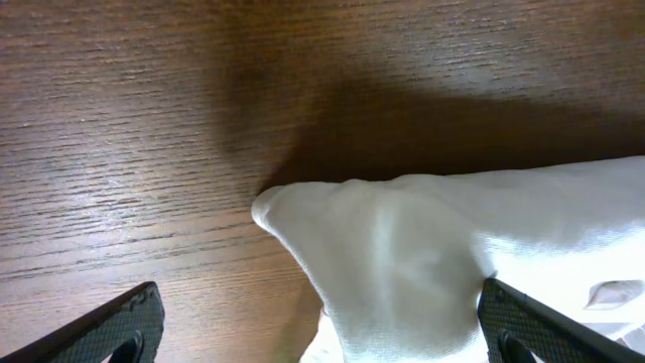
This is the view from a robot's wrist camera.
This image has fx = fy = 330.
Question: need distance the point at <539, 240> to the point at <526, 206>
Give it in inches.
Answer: Roughly 0.4 in.

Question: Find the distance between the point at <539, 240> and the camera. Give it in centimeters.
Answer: Roughly 9.8 cm.

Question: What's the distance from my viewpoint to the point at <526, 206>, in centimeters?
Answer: Roughly 10.1 cm.

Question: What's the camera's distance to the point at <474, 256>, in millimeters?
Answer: Roughly 97 mm.

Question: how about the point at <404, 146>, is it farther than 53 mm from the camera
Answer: Yes.

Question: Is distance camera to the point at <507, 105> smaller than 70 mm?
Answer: No.

